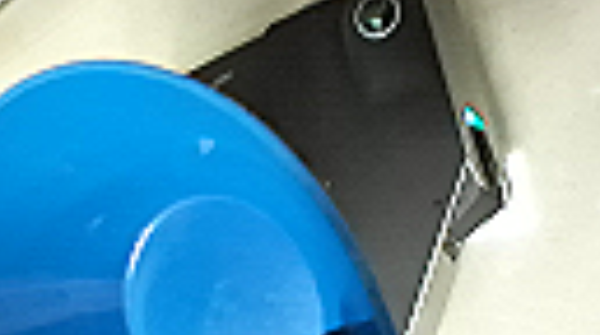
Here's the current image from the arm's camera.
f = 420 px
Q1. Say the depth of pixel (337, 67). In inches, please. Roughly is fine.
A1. 21

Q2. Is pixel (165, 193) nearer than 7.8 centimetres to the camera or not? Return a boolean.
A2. false

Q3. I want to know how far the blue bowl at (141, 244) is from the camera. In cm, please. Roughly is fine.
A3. 19

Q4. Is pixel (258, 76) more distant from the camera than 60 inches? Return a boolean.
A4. false

